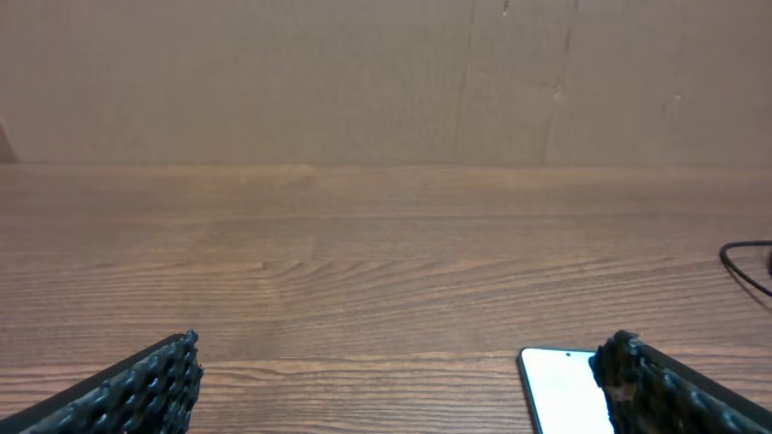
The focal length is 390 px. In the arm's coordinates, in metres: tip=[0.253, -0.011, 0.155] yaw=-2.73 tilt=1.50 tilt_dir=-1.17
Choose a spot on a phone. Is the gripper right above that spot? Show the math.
Phone: pixel (563, 393)
Going straight down, the gripper lands: below the image
Error right in the image ~ 0.133 m
Error up in the image ~ 0.109 m
Image right, in the arm's axes = (cos(yaw), sin(yaw)) = (cos(-2.73), sin(-2.73)) = (-0.916, -0.400)
Image up, in the arm's axes = (-sin(yaw), cos(yaw)) = (0.400, -0.916)
Move = error right * image right + error up * image up = 0.133 * (-0.916, -0.400) + 0.109 * (0.400, -0.916) = (-0.078, -0.153) m
Goal = tip + move = (0.253, -0.011) + (-0.078, -0.153) = (0.175, -0.164) m
Distance to move = sqrt((-0.078)**2 + (-0.153)**2) = 0.172 m
Lined up (within 0.02 m)? 0.172 >= 0.02, so no
